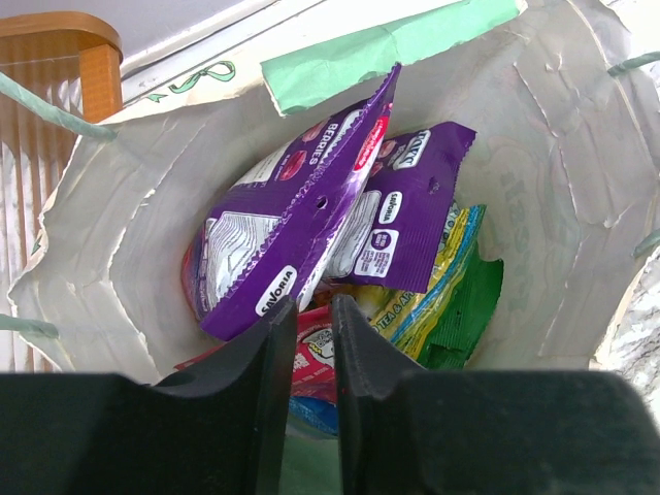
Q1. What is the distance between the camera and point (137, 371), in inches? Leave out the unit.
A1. 5.5

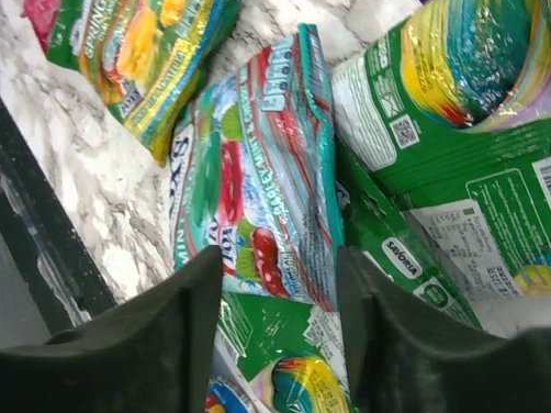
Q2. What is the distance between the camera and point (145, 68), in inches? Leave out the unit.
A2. 11.4

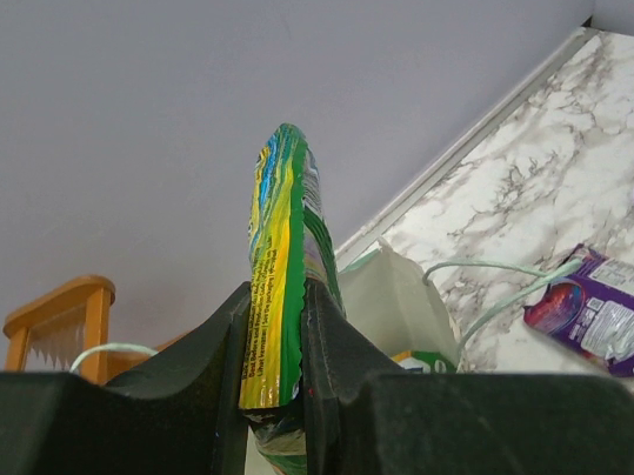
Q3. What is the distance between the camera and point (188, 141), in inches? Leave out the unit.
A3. 19.4

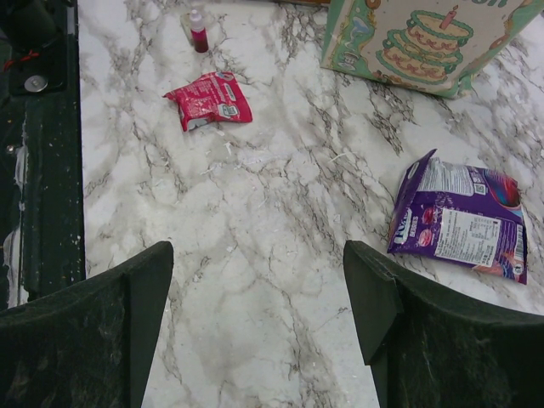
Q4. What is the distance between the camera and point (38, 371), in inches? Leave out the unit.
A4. 2.4

